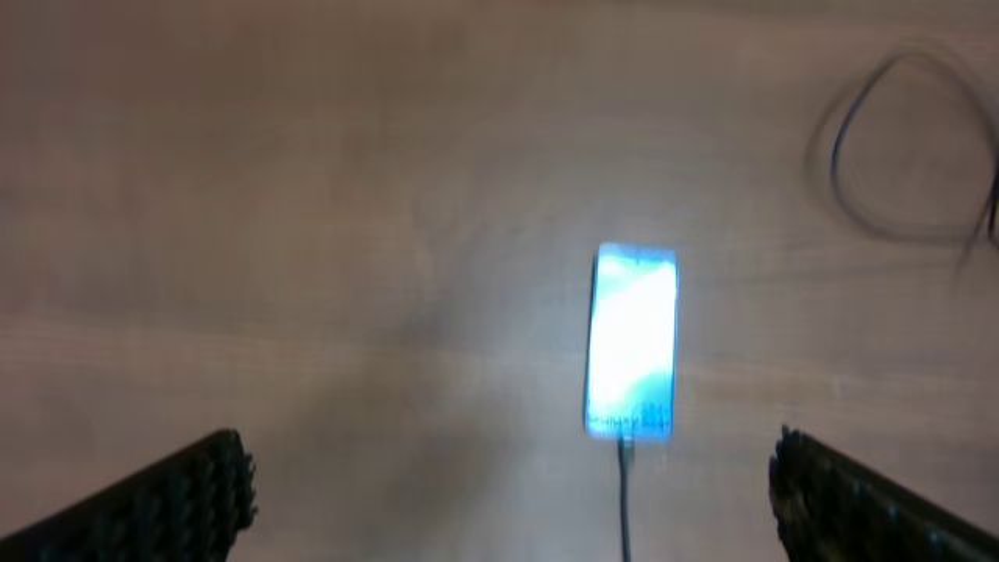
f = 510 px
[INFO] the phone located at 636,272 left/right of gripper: right
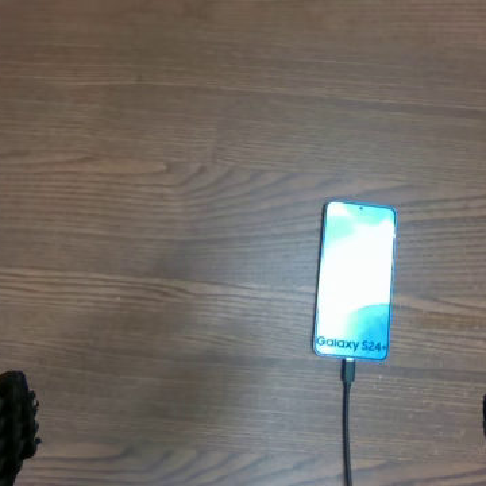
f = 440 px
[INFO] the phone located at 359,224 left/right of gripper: right
